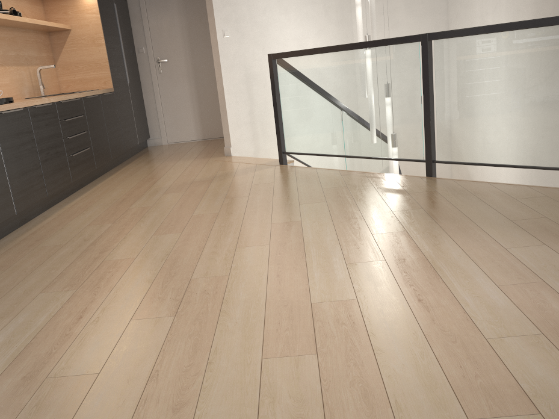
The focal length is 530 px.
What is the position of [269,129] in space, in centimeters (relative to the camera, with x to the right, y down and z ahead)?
(-12, -91, 610)

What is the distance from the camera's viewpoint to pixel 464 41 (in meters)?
3.47

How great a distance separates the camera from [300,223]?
3125 millimetres

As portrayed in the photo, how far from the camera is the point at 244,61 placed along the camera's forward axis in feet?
18.8

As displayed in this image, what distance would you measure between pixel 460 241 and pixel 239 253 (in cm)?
108

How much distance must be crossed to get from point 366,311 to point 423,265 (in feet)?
1.59

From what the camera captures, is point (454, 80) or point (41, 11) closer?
point (454, 80)

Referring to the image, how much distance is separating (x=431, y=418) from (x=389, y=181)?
2650 mm

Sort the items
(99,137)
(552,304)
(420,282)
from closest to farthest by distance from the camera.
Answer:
(552,304), (420,282), (99,137)

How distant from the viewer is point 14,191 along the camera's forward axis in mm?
3628

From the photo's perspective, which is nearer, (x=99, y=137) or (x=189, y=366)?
(x=189, y=366)

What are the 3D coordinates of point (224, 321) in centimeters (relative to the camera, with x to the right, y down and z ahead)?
(-21, 42, 203)

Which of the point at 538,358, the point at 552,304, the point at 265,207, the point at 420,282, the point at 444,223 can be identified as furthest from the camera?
the point at 265,207

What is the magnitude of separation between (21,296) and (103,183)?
8.69 feet

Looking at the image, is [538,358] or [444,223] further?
[444,223]

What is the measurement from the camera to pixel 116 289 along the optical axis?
2.44 m

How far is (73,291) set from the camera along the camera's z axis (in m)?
2.47

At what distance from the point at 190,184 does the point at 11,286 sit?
6.87 ft

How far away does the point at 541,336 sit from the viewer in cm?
170

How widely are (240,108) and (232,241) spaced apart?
3100mm

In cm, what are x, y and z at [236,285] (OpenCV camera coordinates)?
(-19, 33, 234)

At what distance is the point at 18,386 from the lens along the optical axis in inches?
68.1

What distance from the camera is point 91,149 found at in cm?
511
